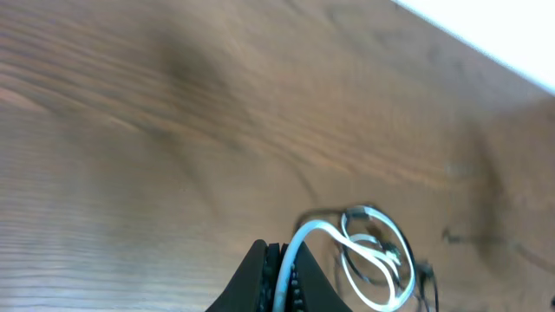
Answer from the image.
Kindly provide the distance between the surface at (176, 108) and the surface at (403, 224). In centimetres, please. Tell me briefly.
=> Going straight from the surface at (176, 108) to the surface at (403, 224) covers 34.8 cm.
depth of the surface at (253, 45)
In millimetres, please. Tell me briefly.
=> From the lens, the surface at (253, 45) is about 352 mm away.
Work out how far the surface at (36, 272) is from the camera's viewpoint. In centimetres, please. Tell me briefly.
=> In this image, the depth of the surface at (36, 272) is roughly 21.9 cm.
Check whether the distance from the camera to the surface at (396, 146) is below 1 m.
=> yes
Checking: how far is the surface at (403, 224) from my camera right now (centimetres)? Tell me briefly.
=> The camera is separated from the surface at (403, 224) by 41.3 cm.
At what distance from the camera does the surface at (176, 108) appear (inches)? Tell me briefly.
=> The camera is separated from the surface at (176, 108) by 11.5 in.
